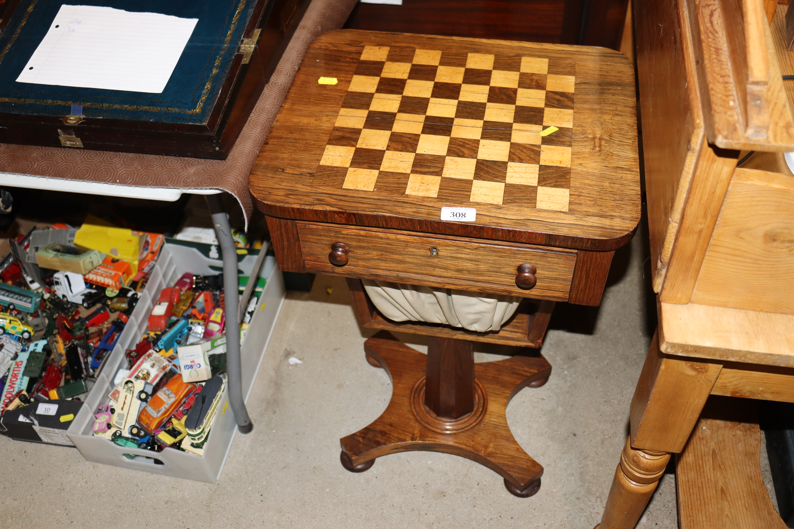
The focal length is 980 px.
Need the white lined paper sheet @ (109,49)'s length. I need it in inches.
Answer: It measures roughly 8.6 inches.
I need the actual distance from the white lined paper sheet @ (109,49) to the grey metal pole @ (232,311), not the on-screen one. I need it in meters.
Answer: 0.435 meters or so.
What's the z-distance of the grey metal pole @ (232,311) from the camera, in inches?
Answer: That's 60.5 inches.
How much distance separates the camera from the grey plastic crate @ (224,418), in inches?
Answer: About 65.7 inches from the camera.
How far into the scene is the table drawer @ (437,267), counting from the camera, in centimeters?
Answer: Depth: 124.8 centimeters.
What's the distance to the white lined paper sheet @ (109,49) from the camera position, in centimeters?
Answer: Estimated at 136.8 centimeters.
